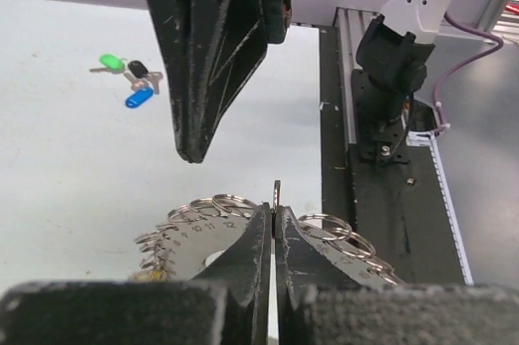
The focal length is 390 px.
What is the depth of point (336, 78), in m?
0.67
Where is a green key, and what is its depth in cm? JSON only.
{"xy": [114, 63], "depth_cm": 62.7}
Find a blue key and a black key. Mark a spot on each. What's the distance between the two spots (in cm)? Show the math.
Blue key: at (140, 96), depth ≈ 58.0 cm
Black key: at (138, 70), depth ≈ 61.7 cm
Offset in the image plane ≈ 5.2 cm
Depth offset = 61.7 - 58.0 = 3.7 cm
Distance = √(offset in the image plane² + depth offset²) = √(5.2² + 3.7²) = 6.4 cm
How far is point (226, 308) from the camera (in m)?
0.04
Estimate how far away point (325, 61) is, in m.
0.69
